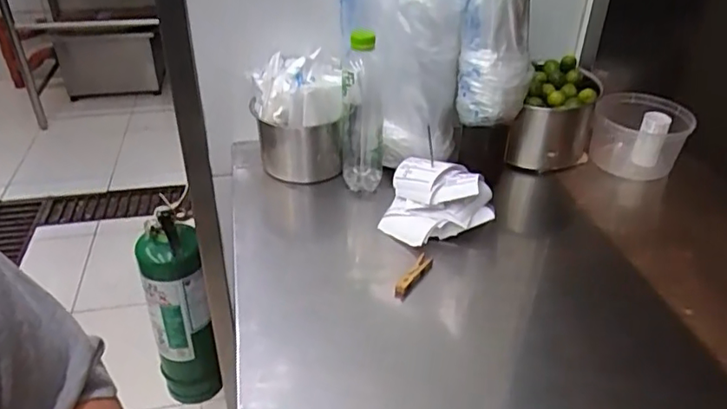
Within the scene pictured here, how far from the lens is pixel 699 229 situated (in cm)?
83.3

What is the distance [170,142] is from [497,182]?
5.764 feet

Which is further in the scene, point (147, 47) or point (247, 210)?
point (147, 47)

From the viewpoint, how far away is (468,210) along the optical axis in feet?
2.474

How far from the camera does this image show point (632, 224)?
0.911 m

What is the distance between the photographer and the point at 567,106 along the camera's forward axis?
829 mm

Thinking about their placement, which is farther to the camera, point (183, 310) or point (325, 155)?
point (183, 310)

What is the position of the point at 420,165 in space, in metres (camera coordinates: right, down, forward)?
(0.077, -0.052, 0.793)

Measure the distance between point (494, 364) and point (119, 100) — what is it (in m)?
2.470

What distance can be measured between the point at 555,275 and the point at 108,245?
5.627 feet

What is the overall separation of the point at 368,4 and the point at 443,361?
0.460 meters

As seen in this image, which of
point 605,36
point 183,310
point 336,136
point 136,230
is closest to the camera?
point 336,136

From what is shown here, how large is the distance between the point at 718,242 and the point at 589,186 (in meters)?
0.189

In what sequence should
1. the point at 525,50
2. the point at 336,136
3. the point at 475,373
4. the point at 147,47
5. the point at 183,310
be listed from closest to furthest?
the point at 475,373 < the point at 525,50 < the point at 336,136 < the point at 183,310 < the point at 147,47

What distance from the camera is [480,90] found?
0.777 metres

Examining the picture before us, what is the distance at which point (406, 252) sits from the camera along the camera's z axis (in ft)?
2.484

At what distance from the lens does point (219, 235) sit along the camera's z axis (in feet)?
3.377

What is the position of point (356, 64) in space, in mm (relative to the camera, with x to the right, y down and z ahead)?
(-9, -184, 766)

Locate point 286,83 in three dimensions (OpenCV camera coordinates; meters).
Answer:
(-0.105, -0.165, 0.797)

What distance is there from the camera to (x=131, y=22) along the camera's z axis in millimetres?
2595

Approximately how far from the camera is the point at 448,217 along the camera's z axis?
74.6 cm

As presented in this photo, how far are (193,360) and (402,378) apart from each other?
2.333 feet

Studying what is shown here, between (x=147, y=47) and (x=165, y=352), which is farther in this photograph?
(x=147, y=47)
